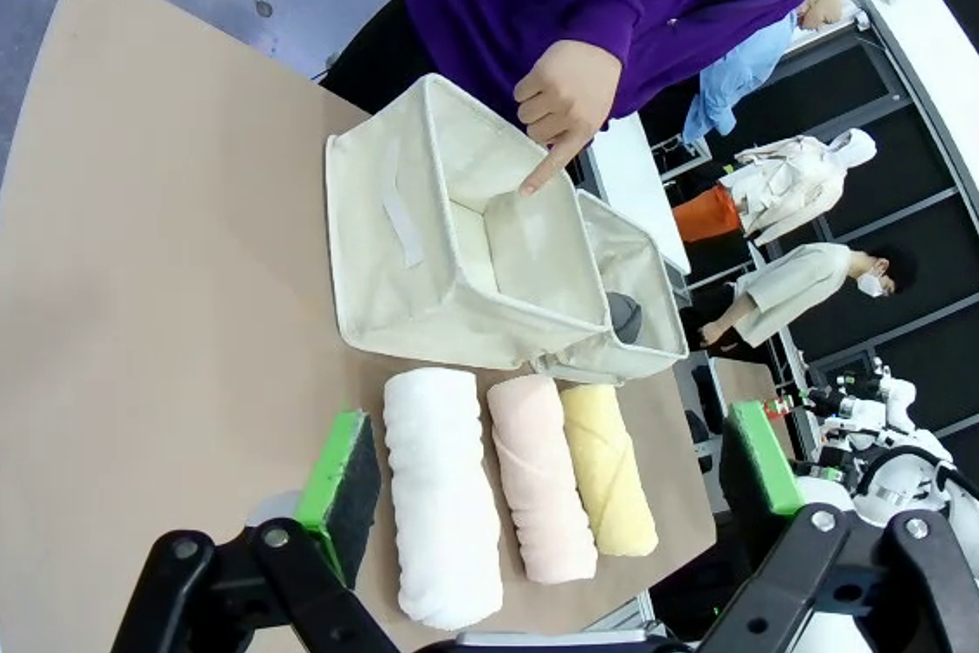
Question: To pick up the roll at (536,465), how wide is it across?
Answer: 72 mm.

